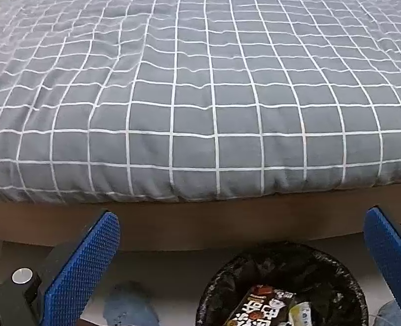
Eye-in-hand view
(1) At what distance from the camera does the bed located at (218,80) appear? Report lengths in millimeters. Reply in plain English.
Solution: The depth of the bed located at (218,80) is 363 millimeters.
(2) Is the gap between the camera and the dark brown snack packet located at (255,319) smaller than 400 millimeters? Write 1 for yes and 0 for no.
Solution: 0
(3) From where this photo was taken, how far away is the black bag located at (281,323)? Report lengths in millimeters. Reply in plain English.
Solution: Along the camera's viewing axis, the black bag located at (281,323) is 490 millimeters out.
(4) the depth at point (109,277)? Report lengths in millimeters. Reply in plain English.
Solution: The depth of point (109,277) is 724 millimeters.
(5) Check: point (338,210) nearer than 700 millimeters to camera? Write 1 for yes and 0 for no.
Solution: 1
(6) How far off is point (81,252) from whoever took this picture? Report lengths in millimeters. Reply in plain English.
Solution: The camera is separated from point (81,252) by 90 millimeters.
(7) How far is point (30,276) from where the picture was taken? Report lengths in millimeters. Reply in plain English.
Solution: Point (30,276) is at a depth of 75 millimeters.
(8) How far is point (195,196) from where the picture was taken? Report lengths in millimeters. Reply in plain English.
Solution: The distance between the lens and point (195,196) is 331 millimeters.
